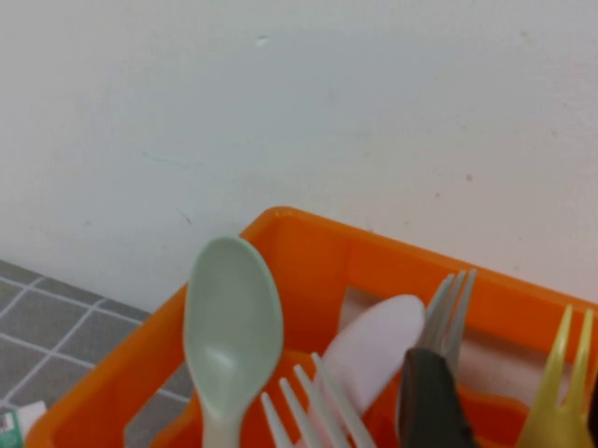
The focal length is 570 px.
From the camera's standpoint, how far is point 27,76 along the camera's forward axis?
31.0 centimetres

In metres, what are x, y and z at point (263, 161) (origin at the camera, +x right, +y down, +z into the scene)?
(-0.017, -0.038, 0.290)

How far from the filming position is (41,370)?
0.31m

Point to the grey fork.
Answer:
(439, 322)

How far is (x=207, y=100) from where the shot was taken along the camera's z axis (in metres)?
0.28

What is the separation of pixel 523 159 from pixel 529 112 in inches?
0.80

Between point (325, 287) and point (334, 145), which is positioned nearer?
point (325, 287)

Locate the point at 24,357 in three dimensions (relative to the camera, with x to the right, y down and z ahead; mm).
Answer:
(-152, 68, 320)

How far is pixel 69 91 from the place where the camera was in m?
0.31

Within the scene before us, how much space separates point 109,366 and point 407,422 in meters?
0.12

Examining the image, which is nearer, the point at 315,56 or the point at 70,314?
the point at 315,56

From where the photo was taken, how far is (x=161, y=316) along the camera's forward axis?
7.76 inches

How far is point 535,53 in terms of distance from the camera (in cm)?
22.5

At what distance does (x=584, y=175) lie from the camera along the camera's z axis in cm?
24.0

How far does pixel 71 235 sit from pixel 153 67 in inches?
5.32

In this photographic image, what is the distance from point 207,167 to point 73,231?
0.11 meters

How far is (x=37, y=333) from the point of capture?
336mm
